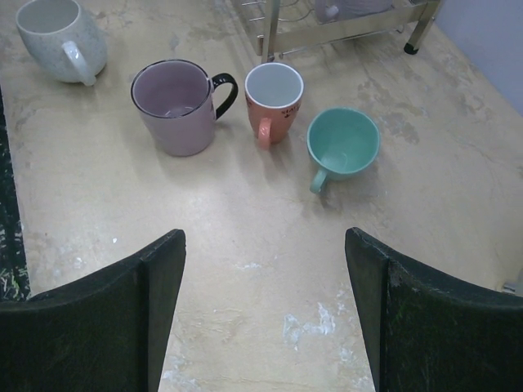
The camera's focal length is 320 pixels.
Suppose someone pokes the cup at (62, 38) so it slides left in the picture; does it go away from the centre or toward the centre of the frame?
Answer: away from the centre
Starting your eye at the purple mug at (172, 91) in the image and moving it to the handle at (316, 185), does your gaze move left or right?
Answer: right
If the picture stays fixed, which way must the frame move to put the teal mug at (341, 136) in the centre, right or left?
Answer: right
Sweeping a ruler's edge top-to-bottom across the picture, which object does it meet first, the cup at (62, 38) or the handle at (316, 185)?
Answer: the cup
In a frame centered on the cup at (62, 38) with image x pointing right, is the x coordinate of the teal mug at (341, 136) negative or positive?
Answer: positive
